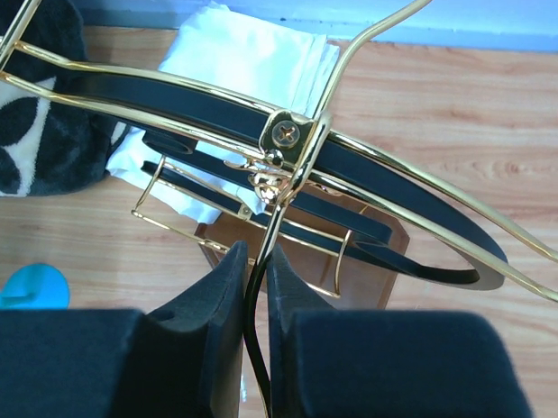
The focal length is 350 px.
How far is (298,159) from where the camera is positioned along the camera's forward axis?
0.11 meters

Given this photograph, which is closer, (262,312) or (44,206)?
(262,312)

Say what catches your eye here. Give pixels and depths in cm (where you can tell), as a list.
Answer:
- black oval ring [200, 102]
- white cloth [250, 55]: 40.3 cm
- wine glass rack [294, 137]

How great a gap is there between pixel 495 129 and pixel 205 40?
35.9cm

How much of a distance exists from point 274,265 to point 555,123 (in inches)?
18.22

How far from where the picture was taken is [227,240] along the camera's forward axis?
372 mm

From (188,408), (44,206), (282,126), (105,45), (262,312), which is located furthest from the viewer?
(105,45)

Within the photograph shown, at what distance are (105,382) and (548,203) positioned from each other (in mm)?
489

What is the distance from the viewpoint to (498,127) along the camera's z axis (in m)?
0.41

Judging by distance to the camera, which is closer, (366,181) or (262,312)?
(262,312)

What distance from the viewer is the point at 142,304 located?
0.37 metres

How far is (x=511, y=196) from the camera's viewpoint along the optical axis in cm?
39.9

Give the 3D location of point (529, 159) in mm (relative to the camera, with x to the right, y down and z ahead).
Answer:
(291, -57, 408)

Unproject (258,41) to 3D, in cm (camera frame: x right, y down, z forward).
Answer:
(-2.4, -19.5, 40.5)

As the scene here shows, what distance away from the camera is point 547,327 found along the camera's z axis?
1.227 ft

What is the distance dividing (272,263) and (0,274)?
406 mm

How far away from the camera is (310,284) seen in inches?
14.77

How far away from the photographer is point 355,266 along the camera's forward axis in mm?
381
